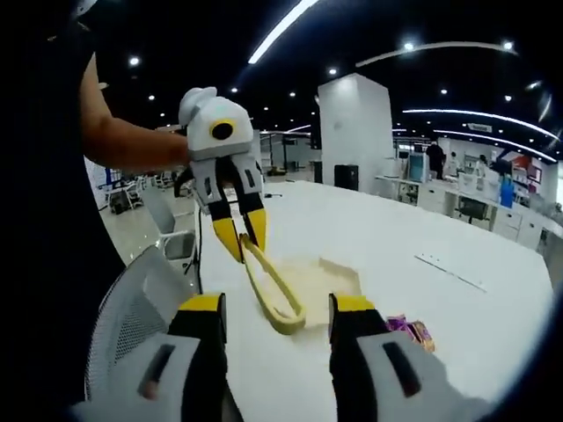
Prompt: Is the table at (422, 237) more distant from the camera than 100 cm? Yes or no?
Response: no

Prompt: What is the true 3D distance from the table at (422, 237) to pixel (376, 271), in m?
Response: Roughly 0.334 m in a straight line.

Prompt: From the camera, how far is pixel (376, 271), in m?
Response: 0.424 m or so.

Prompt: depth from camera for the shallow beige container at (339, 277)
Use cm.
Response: Looks like 40.6 cm.

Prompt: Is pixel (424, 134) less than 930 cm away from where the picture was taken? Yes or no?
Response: yes

